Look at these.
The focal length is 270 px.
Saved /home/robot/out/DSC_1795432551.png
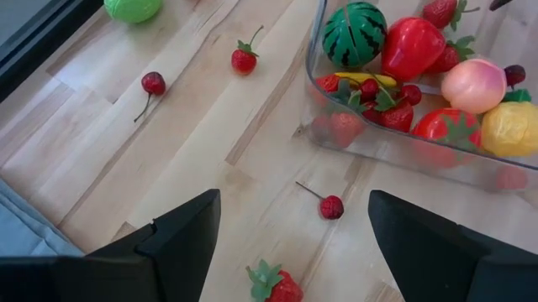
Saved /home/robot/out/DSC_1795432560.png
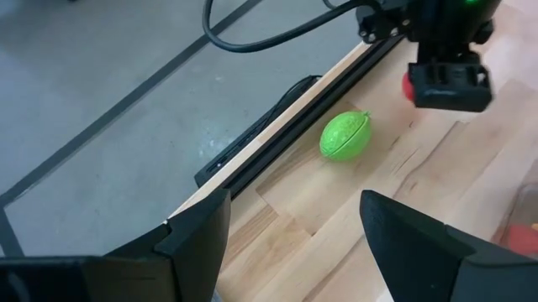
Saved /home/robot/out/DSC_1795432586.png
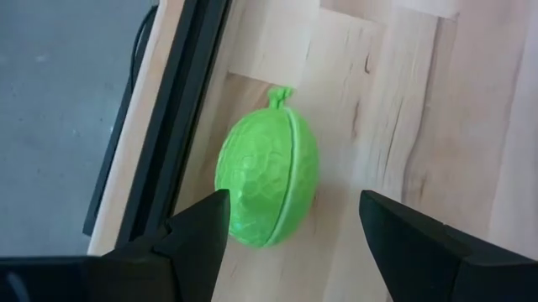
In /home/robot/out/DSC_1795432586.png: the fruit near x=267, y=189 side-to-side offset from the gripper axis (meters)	left: 0.012
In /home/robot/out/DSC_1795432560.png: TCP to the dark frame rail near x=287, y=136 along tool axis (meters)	0.231
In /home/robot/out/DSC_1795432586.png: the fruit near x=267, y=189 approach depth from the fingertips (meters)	0.008
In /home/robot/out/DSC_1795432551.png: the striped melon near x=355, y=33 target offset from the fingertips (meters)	right: 0.068, up: 0.074, forward: 0.180
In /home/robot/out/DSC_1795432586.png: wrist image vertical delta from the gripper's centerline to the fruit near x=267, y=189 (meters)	up: 0.001
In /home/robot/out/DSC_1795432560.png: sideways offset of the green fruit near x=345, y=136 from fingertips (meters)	right: 0.071
